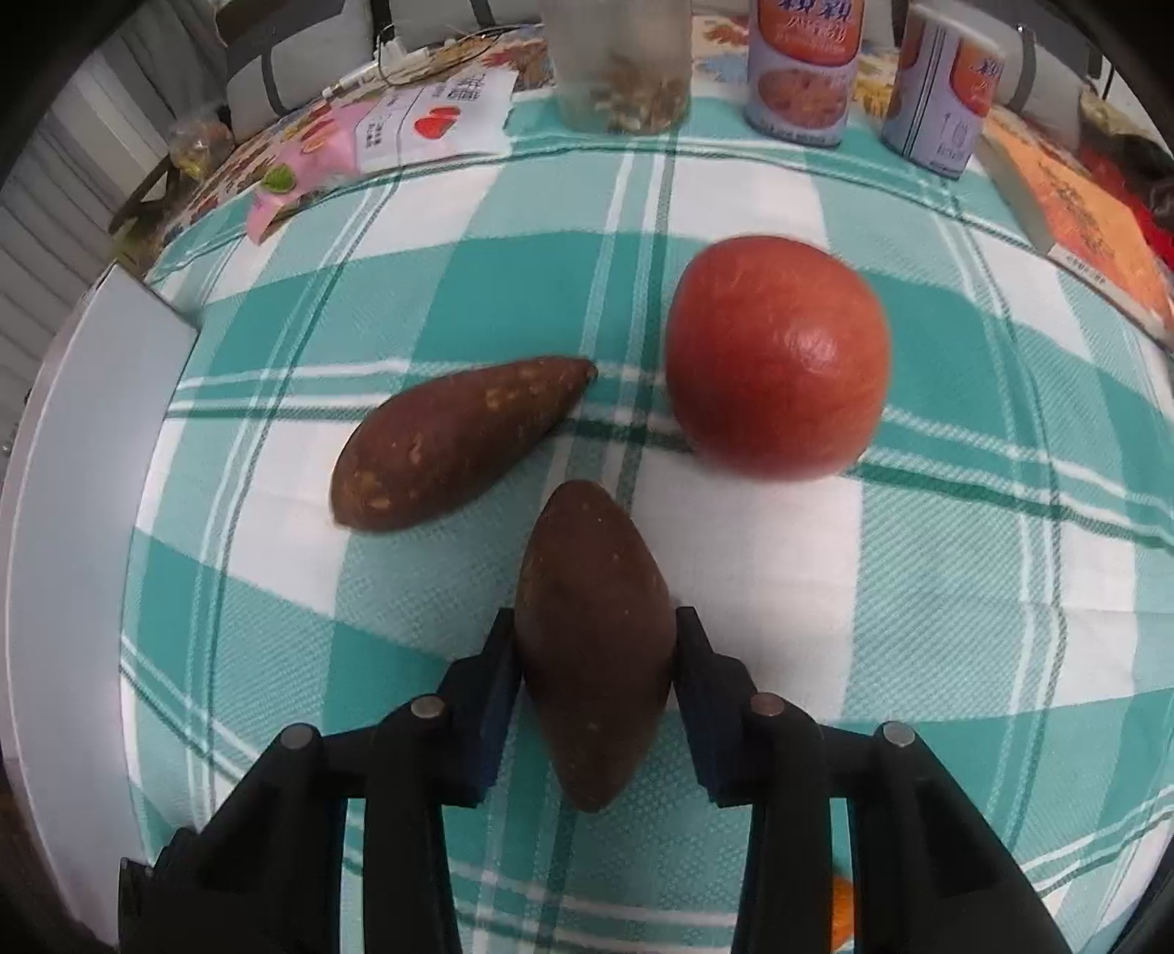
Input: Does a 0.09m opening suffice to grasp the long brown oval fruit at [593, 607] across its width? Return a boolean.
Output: True
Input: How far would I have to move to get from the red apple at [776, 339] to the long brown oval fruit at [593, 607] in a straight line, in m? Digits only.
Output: 0.07
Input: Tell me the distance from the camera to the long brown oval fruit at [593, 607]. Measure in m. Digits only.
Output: 0.10
